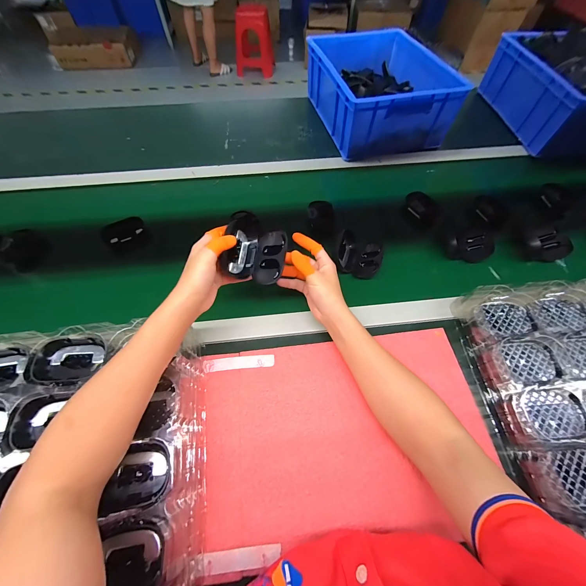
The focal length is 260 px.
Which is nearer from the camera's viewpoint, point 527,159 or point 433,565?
point 433,565

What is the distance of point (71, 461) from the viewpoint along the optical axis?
24.0 centimetres

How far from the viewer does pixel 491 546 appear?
0.228 metres

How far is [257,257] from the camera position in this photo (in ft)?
1.389

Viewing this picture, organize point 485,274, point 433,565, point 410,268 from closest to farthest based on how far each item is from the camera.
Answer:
point 433,565 < point 485,274 < point 410,268

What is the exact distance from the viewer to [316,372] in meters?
0.422

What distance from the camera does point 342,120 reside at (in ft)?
2.190

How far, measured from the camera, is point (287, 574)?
23.2 centimetres

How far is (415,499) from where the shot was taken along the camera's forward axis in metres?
0.344

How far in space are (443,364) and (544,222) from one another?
1.738ft

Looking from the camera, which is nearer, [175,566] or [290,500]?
[175,566]

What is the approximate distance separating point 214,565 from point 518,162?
115.7cm

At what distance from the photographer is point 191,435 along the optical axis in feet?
1.124

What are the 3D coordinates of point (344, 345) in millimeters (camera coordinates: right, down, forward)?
(79, 79, 402)

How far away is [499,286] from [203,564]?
22.65 inches

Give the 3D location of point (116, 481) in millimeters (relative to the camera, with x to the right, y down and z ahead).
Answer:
(-200, 213, 299)

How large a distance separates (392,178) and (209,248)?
65.2 cm

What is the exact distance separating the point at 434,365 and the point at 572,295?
281 mm

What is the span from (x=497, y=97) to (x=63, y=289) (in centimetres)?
131.3

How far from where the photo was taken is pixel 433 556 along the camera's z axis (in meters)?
0.242

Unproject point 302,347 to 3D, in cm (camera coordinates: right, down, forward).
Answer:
(1.6, 9.1, 44.4)

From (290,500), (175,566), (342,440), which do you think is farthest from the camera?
(342,440)

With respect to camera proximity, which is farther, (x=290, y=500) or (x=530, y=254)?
(x=530, y=254)
